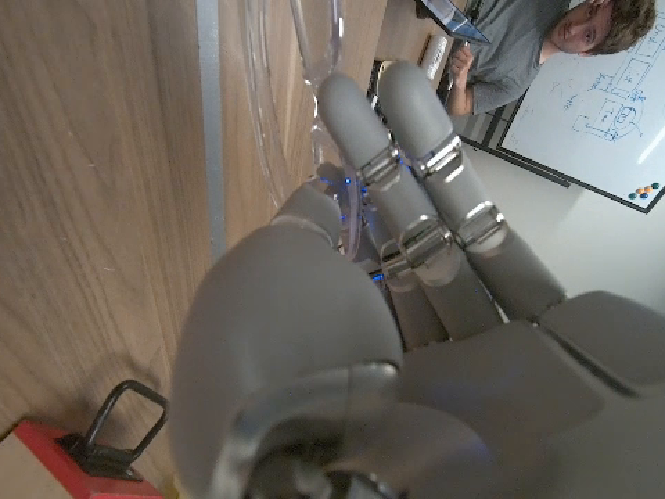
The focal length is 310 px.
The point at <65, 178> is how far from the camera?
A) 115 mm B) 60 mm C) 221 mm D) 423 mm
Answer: C) 221 mm
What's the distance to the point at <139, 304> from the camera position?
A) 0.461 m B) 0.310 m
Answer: B) 0.310 m
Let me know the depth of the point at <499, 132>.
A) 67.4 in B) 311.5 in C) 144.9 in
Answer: A) 67.4 in
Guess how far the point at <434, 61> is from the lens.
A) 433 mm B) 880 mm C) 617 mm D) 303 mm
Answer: B) 880 mm
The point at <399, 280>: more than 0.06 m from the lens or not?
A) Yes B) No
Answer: A) Yes
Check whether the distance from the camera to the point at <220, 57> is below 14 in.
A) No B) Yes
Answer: B) Yes
